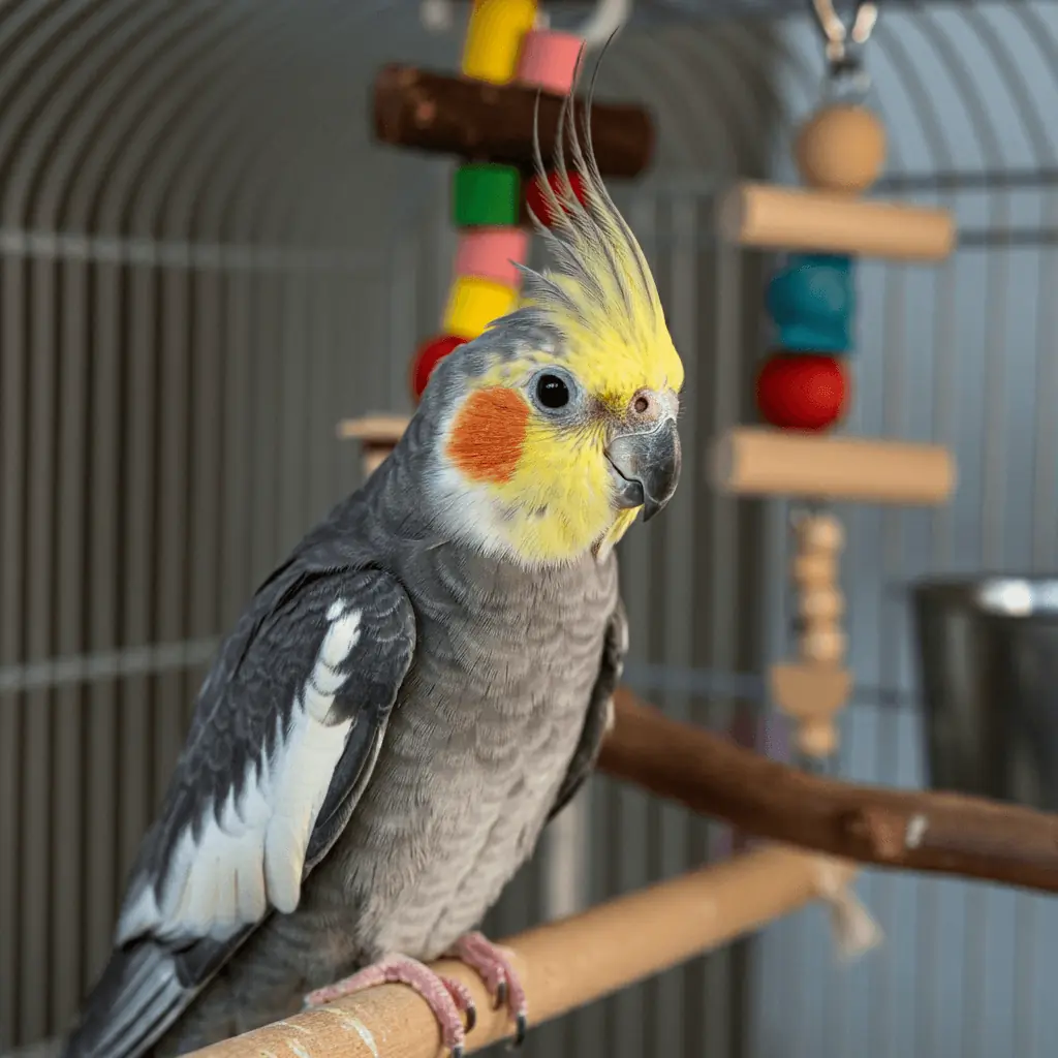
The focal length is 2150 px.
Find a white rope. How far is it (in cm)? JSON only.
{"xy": [847, 915], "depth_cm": 64.5}
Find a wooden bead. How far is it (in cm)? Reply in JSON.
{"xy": [813, 303], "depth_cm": 63.2}
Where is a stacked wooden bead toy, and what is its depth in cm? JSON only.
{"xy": [825, 387], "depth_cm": 63.1}
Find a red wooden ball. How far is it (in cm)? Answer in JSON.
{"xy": [801, 391], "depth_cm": 63.1}
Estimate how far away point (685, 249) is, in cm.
84.2
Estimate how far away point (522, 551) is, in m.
0.504
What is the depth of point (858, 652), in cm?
83.1
